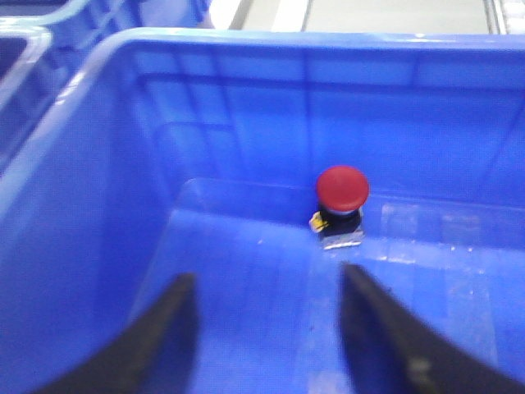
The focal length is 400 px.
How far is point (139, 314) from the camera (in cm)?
31.4
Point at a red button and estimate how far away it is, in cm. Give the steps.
Location: (343, 189)
Endpoints: (317, 188), (368, 188)
Span in the image = 368 - 317 = 51 px
Real span ≈ 3.5 cm
Distance = focal length × real span / span in the image = 400 × 3.5 / 51 = 27.5 cm
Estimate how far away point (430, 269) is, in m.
0.309
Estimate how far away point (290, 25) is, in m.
0.567
